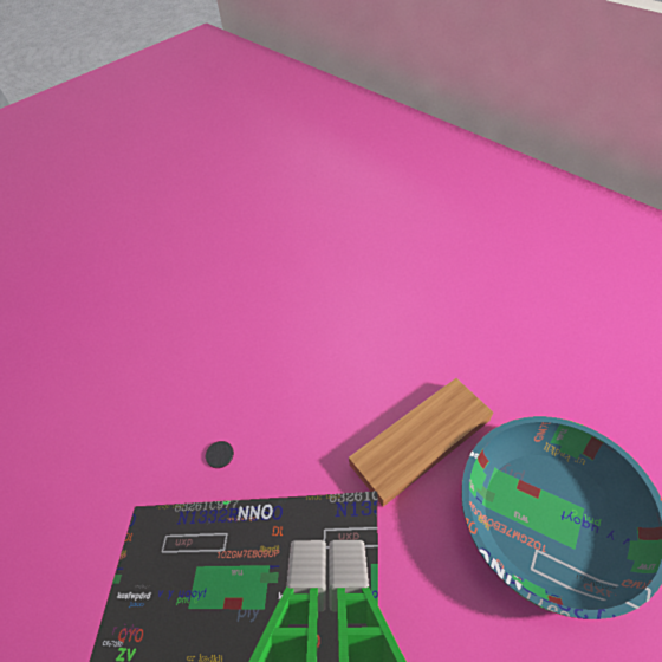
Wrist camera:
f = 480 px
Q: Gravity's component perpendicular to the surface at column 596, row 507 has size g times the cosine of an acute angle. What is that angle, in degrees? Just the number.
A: 0
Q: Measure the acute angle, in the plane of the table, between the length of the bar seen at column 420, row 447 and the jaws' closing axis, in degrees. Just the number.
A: 36
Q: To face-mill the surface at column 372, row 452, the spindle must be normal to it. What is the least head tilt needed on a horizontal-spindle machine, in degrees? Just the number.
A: 90
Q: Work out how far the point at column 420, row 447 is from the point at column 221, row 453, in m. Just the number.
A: 0.126
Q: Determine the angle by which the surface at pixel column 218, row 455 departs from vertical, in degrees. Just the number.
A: 90
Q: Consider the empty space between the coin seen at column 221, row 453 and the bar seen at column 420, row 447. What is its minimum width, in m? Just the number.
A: 0.074
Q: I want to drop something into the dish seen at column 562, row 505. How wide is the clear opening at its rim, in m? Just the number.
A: 0.098
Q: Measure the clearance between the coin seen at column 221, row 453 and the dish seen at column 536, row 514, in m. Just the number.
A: 0.141
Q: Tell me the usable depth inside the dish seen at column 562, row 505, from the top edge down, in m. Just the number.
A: 0.020
